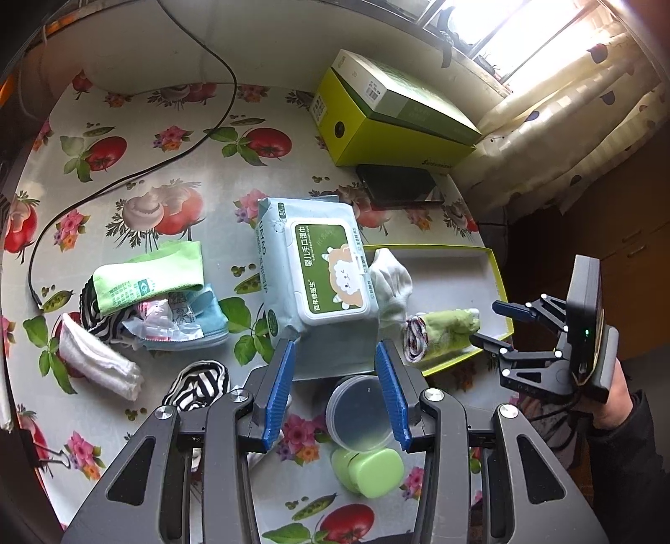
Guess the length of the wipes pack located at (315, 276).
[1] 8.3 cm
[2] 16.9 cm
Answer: 2
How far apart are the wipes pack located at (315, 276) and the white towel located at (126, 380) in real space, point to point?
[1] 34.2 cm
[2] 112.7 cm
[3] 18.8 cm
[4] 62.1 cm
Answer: 3
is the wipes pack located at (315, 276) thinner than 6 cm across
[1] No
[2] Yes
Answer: 1
